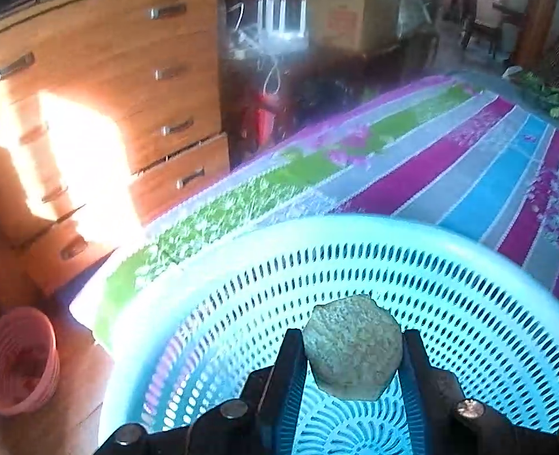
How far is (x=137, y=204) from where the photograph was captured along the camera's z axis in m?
1.039

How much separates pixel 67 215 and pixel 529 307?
1.036 m

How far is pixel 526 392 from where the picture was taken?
21.9cm

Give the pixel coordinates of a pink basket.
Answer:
(18, 361)

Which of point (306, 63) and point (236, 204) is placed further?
point (306, 63)

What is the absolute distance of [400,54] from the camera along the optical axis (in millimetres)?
1647

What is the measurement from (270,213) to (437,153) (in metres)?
0.342

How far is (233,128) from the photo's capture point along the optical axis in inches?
49.93

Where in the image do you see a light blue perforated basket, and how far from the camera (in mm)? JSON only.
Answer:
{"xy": [556, 316], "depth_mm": 206}

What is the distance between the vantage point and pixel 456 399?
7.3cm

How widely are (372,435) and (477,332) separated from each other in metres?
0.130

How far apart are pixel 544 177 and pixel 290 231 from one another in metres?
0.606

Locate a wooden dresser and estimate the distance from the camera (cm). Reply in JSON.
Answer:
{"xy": [122, 91], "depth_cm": 83.1}

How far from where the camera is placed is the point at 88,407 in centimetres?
72.7

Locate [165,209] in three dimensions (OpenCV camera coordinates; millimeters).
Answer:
(-378, -61, 1121)

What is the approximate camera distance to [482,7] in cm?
333.1

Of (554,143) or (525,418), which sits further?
(554,143)

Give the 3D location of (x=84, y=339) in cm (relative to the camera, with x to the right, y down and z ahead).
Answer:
(-57.1, 29.7, 86.6)

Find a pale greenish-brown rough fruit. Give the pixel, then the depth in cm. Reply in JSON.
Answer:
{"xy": [353, 347], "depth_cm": 9.8}

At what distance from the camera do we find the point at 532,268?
1.291ft

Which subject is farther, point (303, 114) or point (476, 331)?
point (303, 114)
